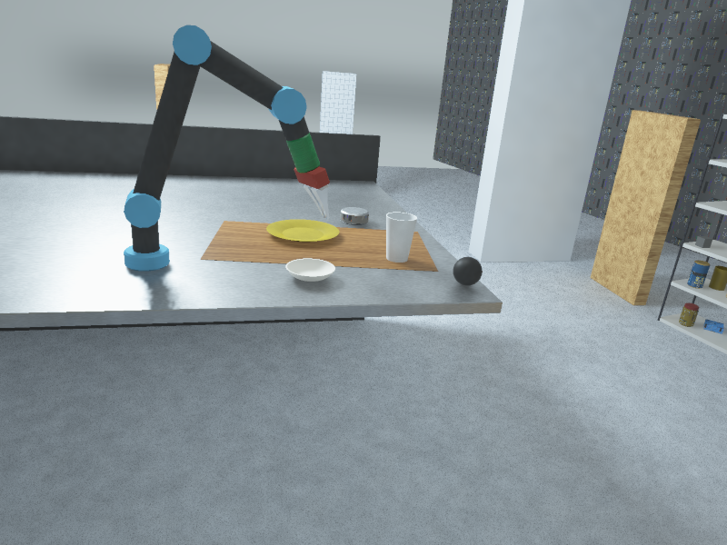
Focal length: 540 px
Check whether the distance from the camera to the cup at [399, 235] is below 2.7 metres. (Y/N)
Y.
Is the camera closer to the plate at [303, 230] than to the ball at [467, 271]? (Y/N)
N.
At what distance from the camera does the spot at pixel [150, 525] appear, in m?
Approximately 1.31 metres.
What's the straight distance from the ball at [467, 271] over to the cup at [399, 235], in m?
Approximately 0.20 metres.
